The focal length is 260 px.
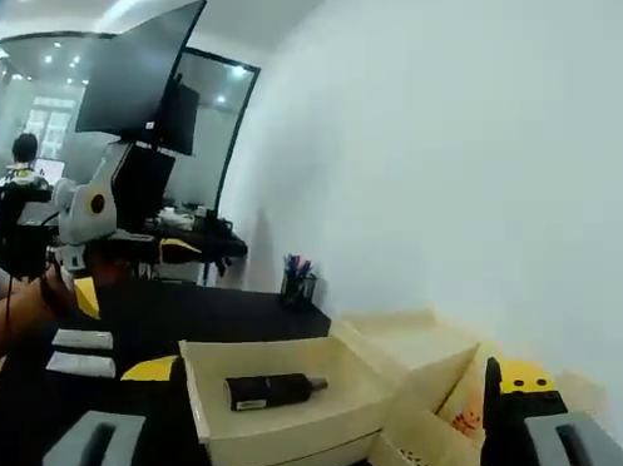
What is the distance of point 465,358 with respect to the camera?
27.0 centimetres

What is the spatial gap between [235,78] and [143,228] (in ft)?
6.240

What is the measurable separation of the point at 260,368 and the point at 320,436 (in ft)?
0.377

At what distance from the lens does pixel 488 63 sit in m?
0.357

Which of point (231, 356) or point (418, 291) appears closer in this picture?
point (231, 356)

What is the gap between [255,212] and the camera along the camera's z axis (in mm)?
1391

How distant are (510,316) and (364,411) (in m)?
0.268

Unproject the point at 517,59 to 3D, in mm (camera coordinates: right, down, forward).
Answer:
(366, -331, 298)

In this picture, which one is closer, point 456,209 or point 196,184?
point 456,209

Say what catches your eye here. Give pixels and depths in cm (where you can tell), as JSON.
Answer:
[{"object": "pen cup", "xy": [297, 281], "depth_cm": 70.1}, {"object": "bottle", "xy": [270, 388], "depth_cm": 23.3}, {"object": "monitor", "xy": [129, 78]}]

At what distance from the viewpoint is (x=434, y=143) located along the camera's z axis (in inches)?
18.58

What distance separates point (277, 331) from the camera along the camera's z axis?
1.791 feet

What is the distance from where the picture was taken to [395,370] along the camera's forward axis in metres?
0.225

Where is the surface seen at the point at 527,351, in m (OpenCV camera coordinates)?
(0.302, 0.169, 0.256)

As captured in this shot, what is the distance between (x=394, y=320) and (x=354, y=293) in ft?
0.879

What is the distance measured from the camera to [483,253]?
0.356 m

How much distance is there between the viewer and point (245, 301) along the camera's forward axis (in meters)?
0.667

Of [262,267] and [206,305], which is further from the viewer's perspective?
[262,267]
